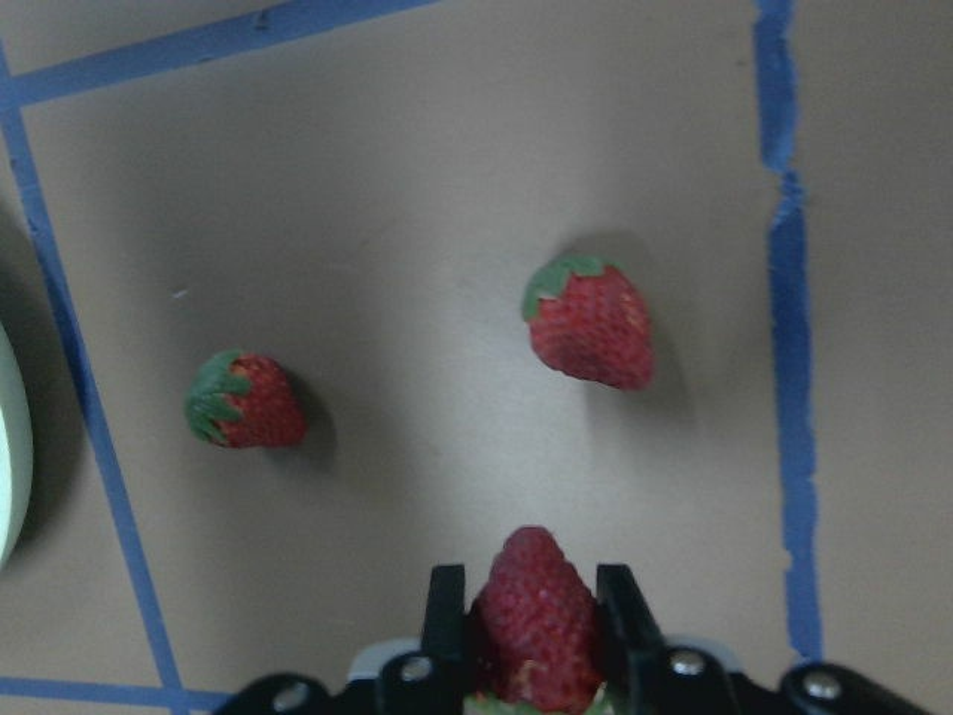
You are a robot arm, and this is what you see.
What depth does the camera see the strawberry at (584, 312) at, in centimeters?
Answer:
About 17.0 cm.
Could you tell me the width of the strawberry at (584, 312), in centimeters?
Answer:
About 3.1 cm.
